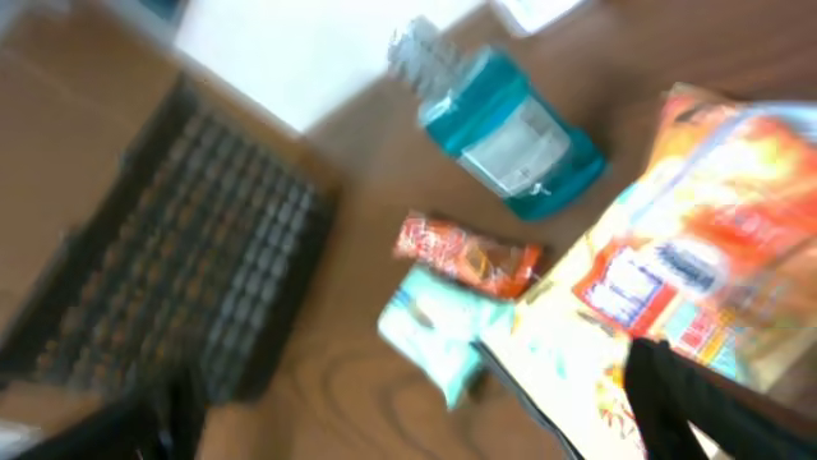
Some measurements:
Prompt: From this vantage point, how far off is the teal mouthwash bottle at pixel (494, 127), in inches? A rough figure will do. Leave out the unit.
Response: 10

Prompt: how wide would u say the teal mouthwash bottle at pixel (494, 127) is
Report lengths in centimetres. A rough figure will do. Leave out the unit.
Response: 7

